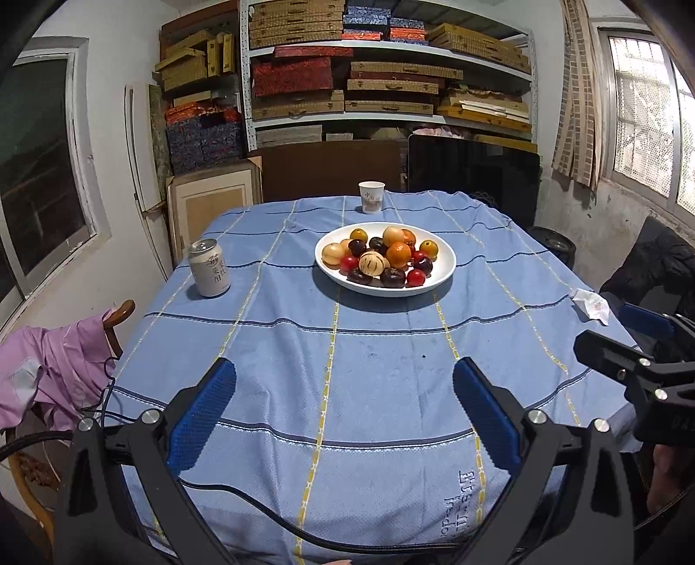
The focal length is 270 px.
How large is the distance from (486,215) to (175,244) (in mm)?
1716

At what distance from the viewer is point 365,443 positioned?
224 mm

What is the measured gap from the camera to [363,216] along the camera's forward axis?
71.6 centimetres

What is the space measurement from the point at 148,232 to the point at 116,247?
11.33 inches

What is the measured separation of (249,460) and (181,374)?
0.520ft

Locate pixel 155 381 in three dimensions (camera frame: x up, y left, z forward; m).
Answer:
(-0.127, 0.252, 0.277)

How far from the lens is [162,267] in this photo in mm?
1448

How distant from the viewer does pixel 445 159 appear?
1.347 meters

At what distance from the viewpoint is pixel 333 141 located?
4.511 ft

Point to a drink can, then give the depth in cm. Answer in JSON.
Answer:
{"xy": [210, 268], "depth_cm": 40.5}

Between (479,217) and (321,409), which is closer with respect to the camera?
(321,409)

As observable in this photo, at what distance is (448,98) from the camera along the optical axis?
1.276m

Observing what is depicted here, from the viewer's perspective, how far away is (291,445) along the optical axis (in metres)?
0.223

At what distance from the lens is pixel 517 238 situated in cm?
56.0

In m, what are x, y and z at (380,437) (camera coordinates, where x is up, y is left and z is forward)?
(-0.146, -0.036, 0.230)

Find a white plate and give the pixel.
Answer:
[445, 267]

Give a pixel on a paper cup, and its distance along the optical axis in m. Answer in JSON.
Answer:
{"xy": [372, 197], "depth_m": 0.700}

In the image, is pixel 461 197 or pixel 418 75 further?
pixel 418 75

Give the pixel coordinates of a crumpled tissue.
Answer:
(592, 304)

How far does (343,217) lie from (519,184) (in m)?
1.470
